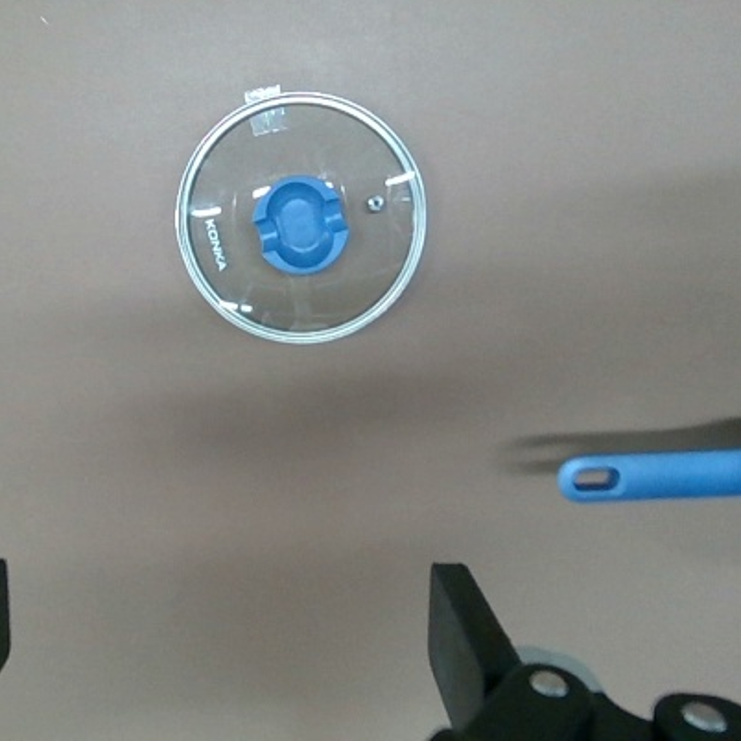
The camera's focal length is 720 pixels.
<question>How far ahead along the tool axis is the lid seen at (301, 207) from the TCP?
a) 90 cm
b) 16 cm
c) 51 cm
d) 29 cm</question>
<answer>d</answer>
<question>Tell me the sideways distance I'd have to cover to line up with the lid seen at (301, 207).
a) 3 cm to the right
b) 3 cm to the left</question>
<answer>a</answer>
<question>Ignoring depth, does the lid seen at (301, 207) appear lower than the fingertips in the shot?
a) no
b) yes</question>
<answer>a</answer>
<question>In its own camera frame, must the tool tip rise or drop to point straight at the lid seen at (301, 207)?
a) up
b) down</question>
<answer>a</answer>
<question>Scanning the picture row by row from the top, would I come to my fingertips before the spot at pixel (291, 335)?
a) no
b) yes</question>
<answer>a</answer>
